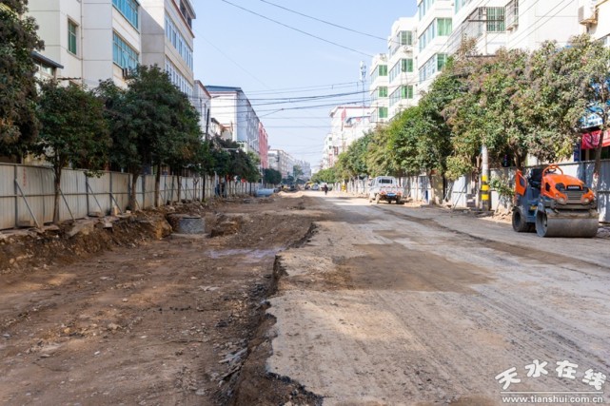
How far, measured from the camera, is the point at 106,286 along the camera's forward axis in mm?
10328

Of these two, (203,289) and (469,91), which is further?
(469,91)

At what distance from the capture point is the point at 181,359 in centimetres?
568

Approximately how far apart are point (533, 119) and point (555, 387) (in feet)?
56.0

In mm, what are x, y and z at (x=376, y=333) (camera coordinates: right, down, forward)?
(758, 1384, 5359)

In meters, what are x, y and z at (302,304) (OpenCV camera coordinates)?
(-0.04, 1.32, 6.54)

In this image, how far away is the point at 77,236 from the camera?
591 inches

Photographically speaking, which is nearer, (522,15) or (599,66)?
(599,66)

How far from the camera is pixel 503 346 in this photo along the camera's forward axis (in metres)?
4.91

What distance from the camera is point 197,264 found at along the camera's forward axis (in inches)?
524

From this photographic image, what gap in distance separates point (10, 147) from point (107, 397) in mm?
10298

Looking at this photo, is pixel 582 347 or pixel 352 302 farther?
pixel 352 302

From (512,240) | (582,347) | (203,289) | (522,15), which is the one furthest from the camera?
(522,15)

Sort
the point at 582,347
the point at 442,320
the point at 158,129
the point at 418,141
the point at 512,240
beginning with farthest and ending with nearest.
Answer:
1. the point at 418,141
2. the point at 158,129
3. the point at 512,240
4. the point at 442,320
5. the point at 582,347

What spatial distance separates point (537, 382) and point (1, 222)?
44.5 ft

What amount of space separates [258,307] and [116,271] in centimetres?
628

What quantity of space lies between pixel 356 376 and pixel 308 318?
1843 mm

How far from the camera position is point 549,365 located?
4391 millimetres

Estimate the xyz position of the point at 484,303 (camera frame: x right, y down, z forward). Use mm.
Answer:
(2417, 1355, 6785)

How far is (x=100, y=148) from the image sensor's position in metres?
16.2

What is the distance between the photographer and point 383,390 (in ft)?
12.5

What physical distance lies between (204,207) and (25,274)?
28272mm

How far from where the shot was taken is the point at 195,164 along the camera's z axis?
37906 millimetres
